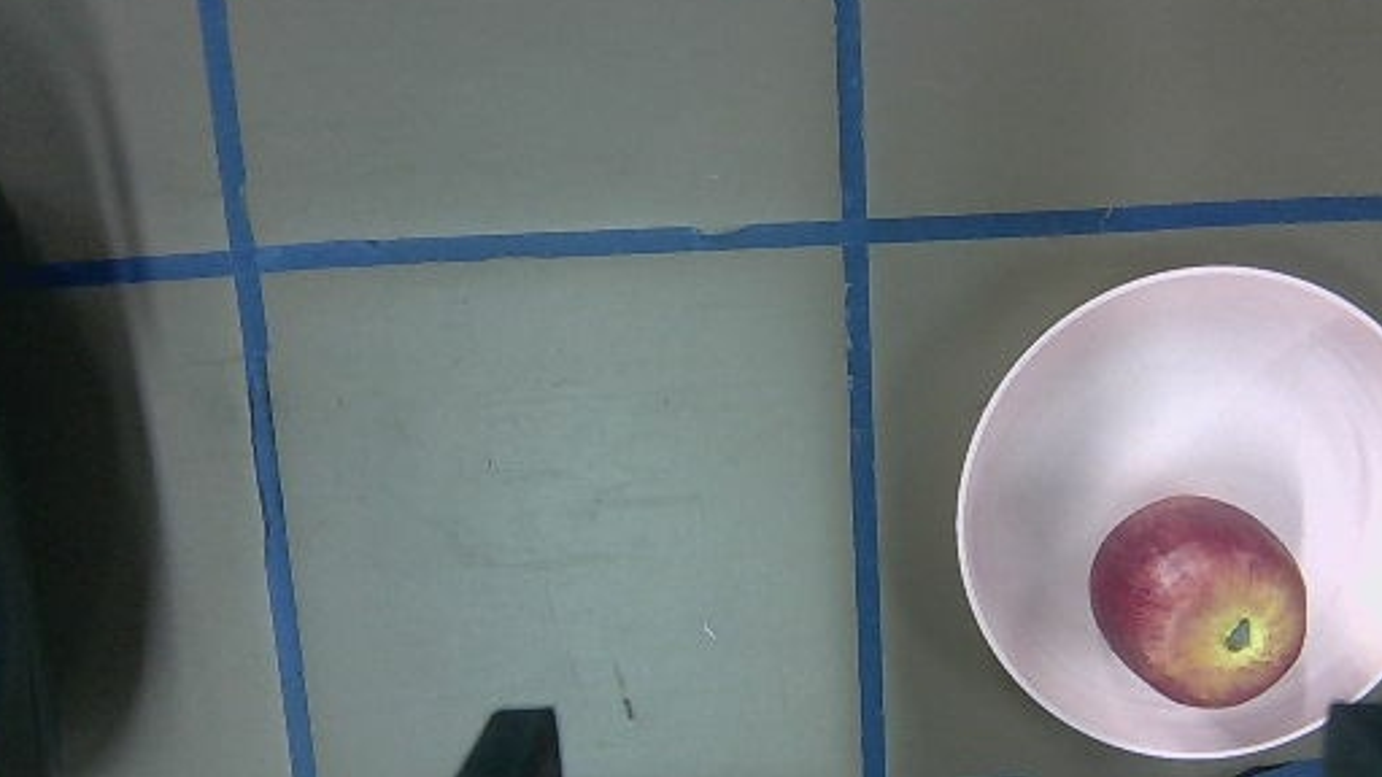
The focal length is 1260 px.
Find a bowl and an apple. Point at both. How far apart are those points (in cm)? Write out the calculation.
Bowl: at (1242, 387), depth ~ 50.8 cm
Apple: at (1194, 584), depth ~ 45.1 cm
Difference across the image ~ 8.0 cm
Depth difference = 50.8 - 45.1 = 5.7 cm
Straight-line distance = sqrt(difference across the image**2 + depth difference**2) = sqrt(8.0**2 + 5.7**2) = 9.8 cm
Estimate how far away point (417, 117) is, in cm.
48.6
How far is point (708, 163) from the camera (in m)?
0.492
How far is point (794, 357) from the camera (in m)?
0.506
